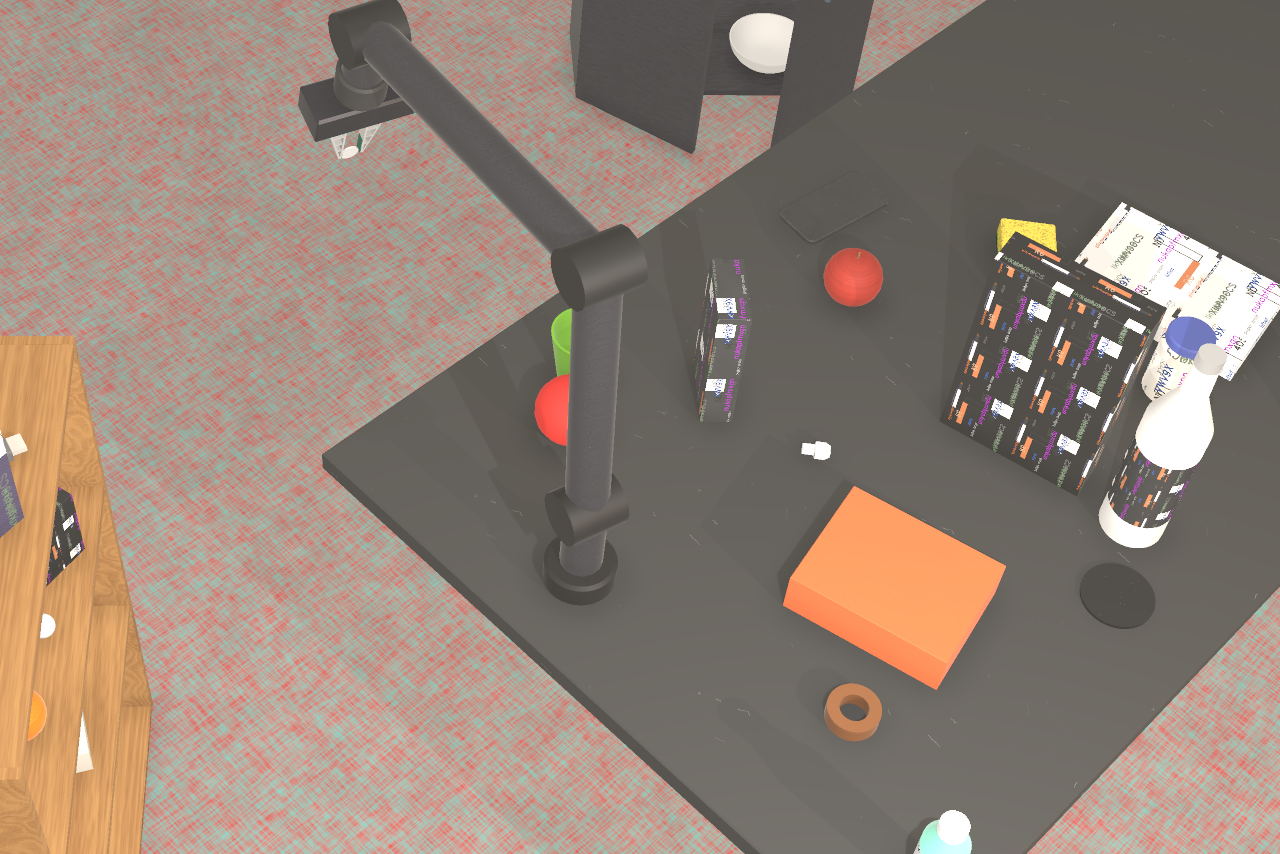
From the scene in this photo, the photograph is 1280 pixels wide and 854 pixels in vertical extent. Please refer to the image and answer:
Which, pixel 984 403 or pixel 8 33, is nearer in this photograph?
pixel 984 403

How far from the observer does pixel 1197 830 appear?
120.03 inches

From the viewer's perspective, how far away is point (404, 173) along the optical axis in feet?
12.43

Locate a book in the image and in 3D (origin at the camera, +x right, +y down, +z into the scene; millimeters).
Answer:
(1185, 280), at (696, -187, 2482)

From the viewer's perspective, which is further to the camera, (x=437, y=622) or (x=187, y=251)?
(x=187, y=251)

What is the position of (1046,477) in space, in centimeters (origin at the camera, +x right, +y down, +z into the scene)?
(47.9, 5.9, 229.2)

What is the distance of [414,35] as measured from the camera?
4041mm

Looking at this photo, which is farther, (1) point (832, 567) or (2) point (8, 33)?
(2) point (8, 33)

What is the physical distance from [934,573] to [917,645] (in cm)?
9.8

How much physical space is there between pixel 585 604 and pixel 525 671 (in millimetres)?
1022

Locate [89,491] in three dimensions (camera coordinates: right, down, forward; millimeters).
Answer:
(-722, 85, 2553)

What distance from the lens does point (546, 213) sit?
181.5 cm

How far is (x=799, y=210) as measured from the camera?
2.53 metres

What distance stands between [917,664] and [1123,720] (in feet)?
0.76

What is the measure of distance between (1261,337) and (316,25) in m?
2.26

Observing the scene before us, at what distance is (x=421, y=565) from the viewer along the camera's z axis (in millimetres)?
3228

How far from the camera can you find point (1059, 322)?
6.951ft

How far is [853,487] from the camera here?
2192 millimetres
